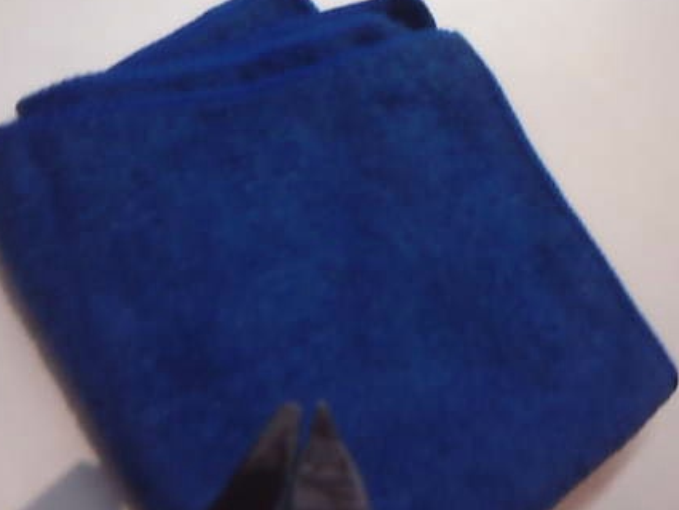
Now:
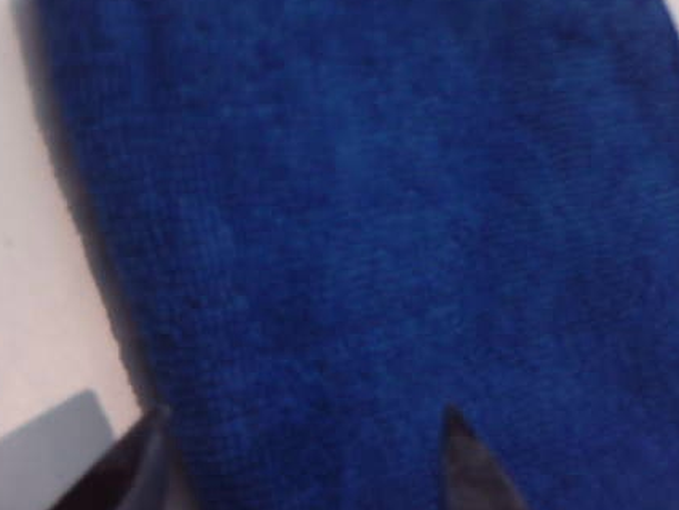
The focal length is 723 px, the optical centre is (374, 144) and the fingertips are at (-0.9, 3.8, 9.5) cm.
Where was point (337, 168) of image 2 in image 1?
[215, 247]
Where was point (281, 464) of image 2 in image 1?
[199, 471]
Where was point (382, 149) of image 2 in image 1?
[254, 224]
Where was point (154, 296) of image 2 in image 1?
[83, 372]
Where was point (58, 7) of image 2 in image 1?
out of view
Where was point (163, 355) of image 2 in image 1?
[98, 412]
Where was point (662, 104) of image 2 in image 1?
[487, 134]
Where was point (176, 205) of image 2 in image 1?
[88, 302]
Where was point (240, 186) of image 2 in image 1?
[134, 277]
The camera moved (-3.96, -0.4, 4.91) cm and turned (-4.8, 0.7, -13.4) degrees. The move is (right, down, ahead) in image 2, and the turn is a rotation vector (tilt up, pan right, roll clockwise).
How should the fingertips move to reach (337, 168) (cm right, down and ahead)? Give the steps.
Match in image 1: (215, 247)
Lens distortion: small
Corrected for the turn = (215, 247) rotated by (4.8, -0.7, 13.4) degrees = (194, 146)
Shift in x = 194 - 337 = -143 px
Pixels from centre = 194 - 374 = -180 px
Depth = (focal length * move right - pixels from centre * move ahead) / shift = (723 * (-3.96) - (-180) * 4.91) / (-143) = (-2863.08 - (-883.8)) / (-143) = -1979.28 / (-143) = 13.8 cm
Right of the camera = (x - centre x) * depth / focal length = (337 - 374) * 13.8 / 723 = -0.7 cm
Down from the camera = (y - centre y) * depth / focal length = (168 - 144) * 13.8 / 723 = 0.5 cm
From the fingertips = (right, down, depth) - fingertips = (-0.7, 0.5, 13.8) - (-0.9, 3.8, 9.5) = (0.2, -3.3, 4.3) cm
Would the fingertips close on that exact spot? no
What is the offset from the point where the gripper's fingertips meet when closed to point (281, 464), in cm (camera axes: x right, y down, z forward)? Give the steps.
Match in image 1: (199, 471)
Lens distortion: small
Corrected for the turn = (199, 471) rotated by (4.8, -0.7, 13.4) degrees = (133, 354)
Shift in x = 133 - 281 = -148 px
Pixels from centre = 133 - 374 = -241 px
Depth = (focal length * move right - pixels from centre * move ahead) / shift = (723 * (-3.96) - (-241) * 4.91) / (-148) = (-2863.08 - (-1183.31)) / (-148) = -1679.77 / (-148) = 11.3 cm
Right of the camera = (x - centre x) * depth / focal length = (281 - 374) * 11.3 / 723 = -1.5 cm
Down from the camera = (y - centre y) * depth / focal length = (464 - 144) * 11.3 / 723 = 5.0 cm
From the fingertips = (right, down, depth) - fingertips = (-1.5, 5.0, 11.3) - (-0.9, 3.8, 9.5) = (-0.6, 1.2, 1.8) cm
Would the fingertips close on that exact spot? no
